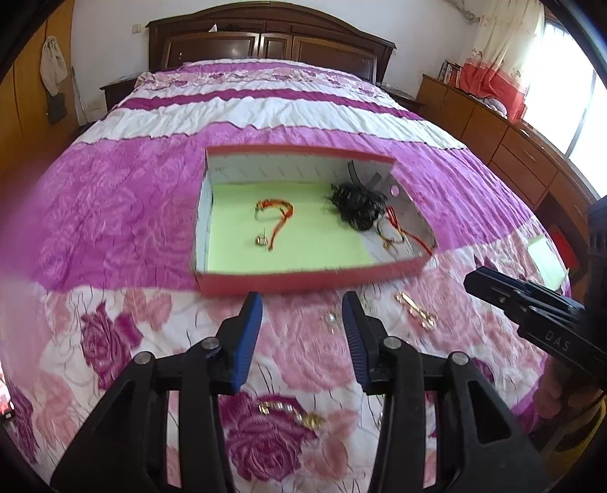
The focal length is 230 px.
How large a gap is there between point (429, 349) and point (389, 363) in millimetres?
197

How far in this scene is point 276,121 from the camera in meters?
0.535

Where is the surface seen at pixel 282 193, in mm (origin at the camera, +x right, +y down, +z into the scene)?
(-24, -69, 327)

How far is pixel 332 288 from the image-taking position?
0.802ft

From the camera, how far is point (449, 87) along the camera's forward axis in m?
1.420

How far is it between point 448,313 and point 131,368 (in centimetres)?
31.4

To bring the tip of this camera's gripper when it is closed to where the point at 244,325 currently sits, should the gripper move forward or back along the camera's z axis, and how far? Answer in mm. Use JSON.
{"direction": "back", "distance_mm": 41}

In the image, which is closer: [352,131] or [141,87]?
[352,131]

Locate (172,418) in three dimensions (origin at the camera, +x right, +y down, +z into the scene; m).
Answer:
(-0.102, 0.142, 0.126)

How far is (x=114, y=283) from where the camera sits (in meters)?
0.199

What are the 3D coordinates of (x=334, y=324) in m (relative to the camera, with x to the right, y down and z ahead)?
(0.036, 0.083, 0.224)

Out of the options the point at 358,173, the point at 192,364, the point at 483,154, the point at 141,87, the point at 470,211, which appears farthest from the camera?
the point at 483,154

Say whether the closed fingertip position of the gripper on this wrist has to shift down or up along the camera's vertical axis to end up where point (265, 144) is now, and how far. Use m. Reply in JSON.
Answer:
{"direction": "up", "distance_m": 0.155}

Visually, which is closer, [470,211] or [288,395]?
[288,395]

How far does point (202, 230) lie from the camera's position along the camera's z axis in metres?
0.245

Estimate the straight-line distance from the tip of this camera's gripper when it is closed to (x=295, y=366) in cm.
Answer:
9.6

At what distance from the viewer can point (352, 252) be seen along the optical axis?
28.6 centimetres

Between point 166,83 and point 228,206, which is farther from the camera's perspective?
point 166,83

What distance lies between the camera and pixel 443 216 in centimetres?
36.4

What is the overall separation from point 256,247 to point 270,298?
68 millimetres

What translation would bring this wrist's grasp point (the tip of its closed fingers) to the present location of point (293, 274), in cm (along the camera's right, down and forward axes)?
(-0.5, -0.6, 7.2)

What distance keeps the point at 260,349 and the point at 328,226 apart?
0.181 metres

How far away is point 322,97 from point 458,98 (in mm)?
1537

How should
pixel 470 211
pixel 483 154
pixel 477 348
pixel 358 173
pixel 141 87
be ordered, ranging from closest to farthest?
1. pixel 477 348
2. pixel 358 173
3. pixel 470 211
4. pixel 141 87
5. pixel 483 154

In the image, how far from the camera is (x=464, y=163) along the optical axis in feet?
2.106

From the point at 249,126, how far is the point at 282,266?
391 mm

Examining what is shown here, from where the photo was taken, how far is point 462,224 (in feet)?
1.254
